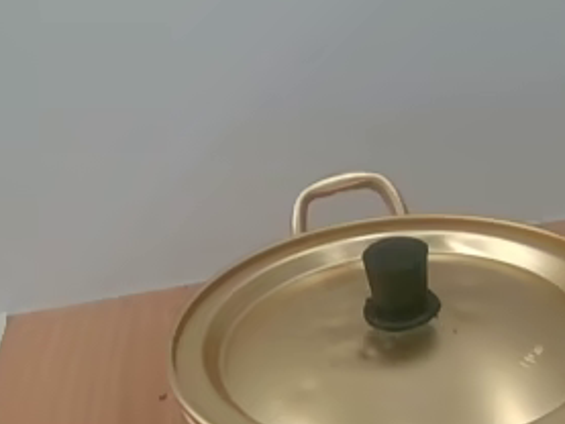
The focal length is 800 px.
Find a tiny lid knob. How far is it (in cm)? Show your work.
Pixel: (402, 304)
Endpoints: (401, 237), (401, 329)
Apparent size = 329 - 237 = 92 px
Actual size: about 3.2 cm
Depth = focal length * actual size / apparent size = 800 * 3.2 / 92 = 27.8 cm
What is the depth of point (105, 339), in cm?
45.5
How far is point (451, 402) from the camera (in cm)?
24.8
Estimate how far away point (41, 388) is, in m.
0.420
